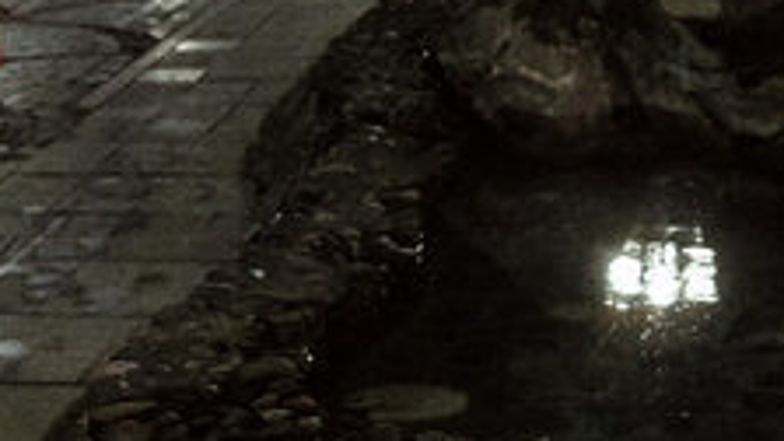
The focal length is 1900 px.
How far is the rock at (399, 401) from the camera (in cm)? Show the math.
Edges: (345, 403), (469, 403)
True size ≈ 27.2 cm
Size in pixels = 469 - 345 = 124 px
Depth = focal length × true size / size in pixels = 1900 × 27.2 / 124 = 416.8 cm
